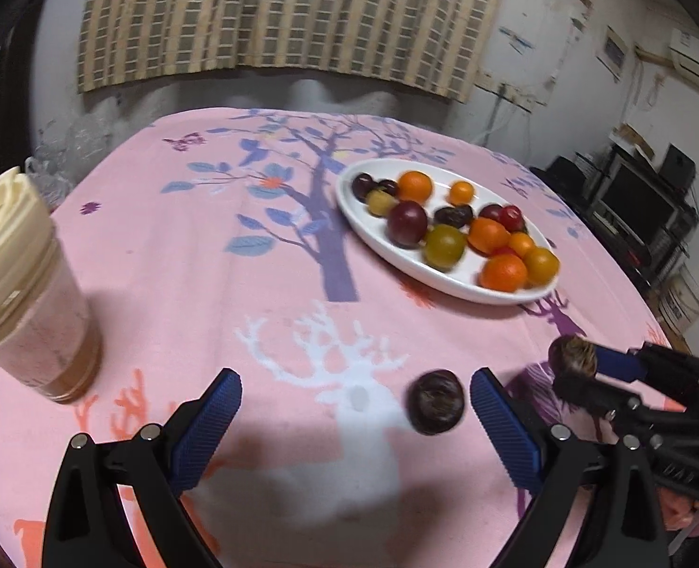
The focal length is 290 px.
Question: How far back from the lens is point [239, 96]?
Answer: Approximately 79.6 centimeters.

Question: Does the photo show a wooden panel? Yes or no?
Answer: no

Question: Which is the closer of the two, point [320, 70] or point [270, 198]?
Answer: Point [270, 198] sits closer.

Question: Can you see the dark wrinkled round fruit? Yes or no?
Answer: yes

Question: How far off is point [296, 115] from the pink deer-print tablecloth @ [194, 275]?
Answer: About 46.1 centimeters, straight-line.

